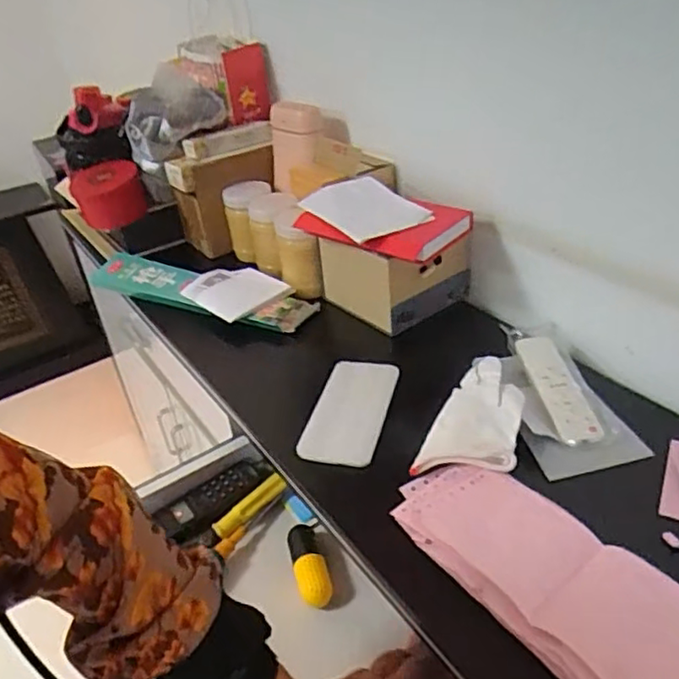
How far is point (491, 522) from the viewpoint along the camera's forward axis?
490 millimetres

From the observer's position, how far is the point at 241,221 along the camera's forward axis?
90.2cm

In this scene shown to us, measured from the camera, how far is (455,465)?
21.76 inches

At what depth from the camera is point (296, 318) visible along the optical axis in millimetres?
793

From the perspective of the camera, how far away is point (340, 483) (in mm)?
810

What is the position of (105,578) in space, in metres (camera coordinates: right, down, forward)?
(-0.126, 0.130, 0.342)

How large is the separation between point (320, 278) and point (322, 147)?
0.197 m

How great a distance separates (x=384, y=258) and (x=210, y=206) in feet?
1.143

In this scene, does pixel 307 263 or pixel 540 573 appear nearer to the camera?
pixel 540 573

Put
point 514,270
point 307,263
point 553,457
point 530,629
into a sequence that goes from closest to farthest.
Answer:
point 530,629, point 553,457, point 514,270, point 307,263

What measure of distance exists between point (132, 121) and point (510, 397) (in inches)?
27.32

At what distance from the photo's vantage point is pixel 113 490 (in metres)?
0.361

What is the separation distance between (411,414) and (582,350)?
0.212m

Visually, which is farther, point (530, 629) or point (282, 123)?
point (282, 123)

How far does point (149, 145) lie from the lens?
3.091 ft

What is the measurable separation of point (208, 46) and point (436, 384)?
0.613 m

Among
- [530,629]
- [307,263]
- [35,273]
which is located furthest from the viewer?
[35,273]

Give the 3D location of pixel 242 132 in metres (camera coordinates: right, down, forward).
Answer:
(-0.149, -0.319, 0.972)

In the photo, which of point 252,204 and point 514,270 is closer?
point 514,270

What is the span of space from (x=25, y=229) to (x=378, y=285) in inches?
65.70

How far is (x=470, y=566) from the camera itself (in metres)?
0.458

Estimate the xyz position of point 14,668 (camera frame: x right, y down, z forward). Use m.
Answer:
(-0.635, 0.643, 1.234)

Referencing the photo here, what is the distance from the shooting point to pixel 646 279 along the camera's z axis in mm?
614
